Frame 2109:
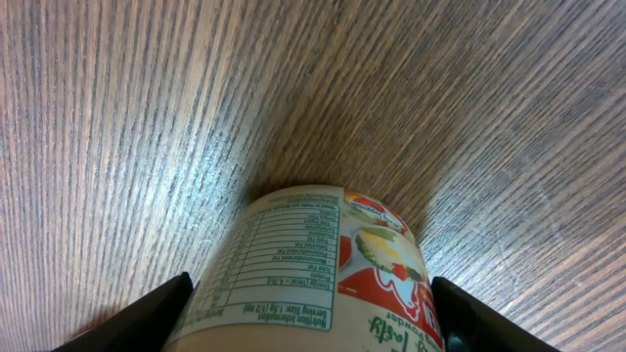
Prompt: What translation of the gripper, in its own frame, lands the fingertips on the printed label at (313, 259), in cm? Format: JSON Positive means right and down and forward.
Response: {"right_cm": 0.1, "down_cm": -2.5, "forward_cm": -1.6}

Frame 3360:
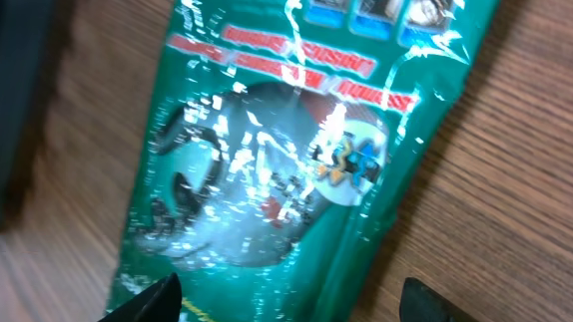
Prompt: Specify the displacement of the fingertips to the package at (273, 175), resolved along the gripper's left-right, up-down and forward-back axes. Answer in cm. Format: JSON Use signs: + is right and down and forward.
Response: {"right_cm": -0.7, "down_cm": -1.6, "forward_cm": 4.8}

